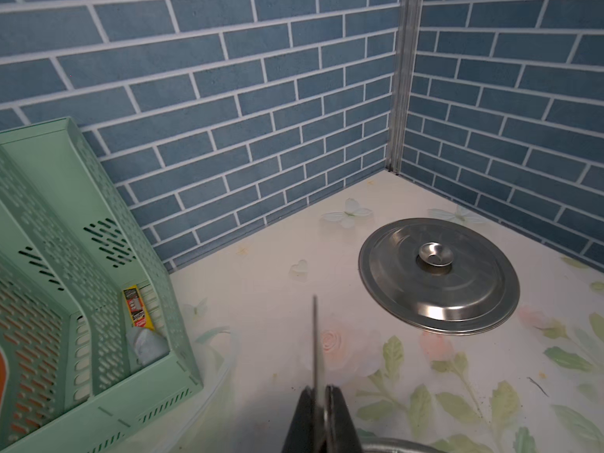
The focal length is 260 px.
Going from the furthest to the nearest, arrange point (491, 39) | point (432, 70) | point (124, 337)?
point (432, 70)
point (491, 39)
point (124, 337)

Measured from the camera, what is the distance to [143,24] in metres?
0.372

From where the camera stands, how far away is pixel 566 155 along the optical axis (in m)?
0.425

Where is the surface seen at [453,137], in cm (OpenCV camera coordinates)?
(34.7, -18.8, 58.7)

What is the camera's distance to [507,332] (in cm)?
34.7

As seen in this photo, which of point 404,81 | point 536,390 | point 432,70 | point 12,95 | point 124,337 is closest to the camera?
point 536,390

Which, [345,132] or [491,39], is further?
[345,132]

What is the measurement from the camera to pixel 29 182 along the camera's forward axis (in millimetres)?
373

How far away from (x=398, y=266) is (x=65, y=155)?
506 millimetres

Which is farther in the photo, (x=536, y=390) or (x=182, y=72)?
(x=182, y=72)

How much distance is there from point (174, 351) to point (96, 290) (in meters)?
0.197

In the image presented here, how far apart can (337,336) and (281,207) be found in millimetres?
331

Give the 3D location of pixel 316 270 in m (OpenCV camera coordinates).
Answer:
(0.028, 0.079, 0.487)

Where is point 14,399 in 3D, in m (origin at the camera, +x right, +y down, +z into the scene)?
(-0.317, 0.179, 0.302)

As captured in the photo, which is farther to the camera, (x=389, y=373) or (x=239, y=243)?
(x=239, y=243)

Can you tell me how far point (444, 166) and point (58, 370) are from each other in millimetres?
806

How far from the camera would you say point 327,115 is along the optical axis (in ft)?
1.920

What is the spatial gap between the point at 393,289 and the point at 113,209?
16.03 inches

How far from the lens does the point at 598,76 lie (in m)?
0.367

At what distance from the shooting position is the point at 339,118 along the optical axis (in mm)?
606

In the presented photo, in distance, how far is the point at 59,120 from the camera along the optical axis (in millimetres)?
355

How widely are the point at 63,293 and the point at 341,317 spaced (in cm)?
45.7

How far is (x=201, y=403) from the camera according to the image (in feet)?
1.107
